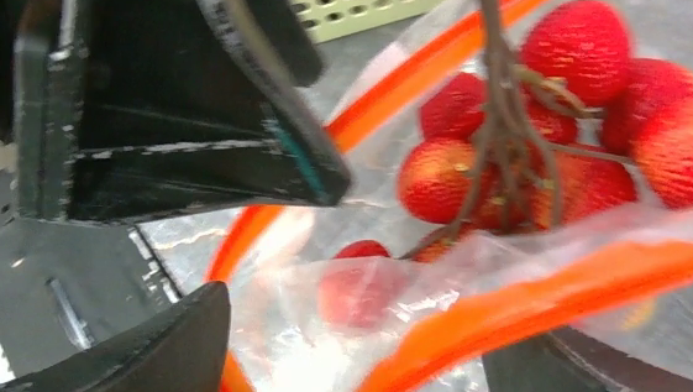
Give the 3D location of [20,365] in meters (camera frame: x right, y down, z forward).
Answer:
(-0.204, 0.106, 0.329)

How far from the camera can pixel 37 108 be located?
0.329 ft

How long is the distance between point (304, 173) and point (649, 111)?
110 mm

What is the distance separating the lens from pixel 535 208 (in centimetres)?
17.8

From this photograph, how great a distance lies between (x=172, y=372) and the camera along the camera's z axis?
10.3cm

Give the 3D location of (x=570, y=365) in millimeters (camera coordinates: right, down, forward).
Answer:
(37, 28, 85)

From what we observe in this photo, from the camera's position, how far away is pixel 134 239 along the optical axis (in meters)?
0.34

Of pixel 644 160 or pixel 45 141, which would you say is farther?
pixel 644 160

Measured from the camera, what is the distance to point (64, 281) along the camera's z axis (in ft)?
1.12

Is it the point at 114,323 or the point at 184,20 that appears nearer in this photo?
the point at 184,20

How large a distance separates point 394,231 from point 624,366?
205 mm

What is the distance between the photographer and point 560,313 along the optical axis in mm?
106

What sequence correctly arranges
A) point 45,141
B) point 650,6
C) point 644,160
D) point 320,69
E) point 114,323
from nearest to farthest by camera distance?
point 45,141, point 644,160, point 320,69, point 650,6, point 114,323

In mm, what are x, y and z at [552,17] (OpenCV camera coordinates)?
(68, -58, 177)

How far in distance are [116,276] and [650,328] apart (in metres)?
0.30

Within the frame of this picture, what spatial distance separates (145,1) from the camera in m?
0.10

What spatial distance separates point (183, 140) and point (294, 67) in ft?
0.25

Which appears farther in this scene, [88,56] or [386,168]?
[386,168]

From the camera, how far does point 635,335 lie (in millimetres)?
234

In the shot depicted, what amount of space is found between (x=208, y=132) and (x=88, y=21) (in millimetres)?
40

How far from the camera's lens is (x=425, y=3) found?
0.32 meters

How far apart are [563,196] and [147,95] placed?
13.1 centimetres

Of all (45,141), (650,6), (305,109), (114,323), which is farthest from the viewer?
(114,323)
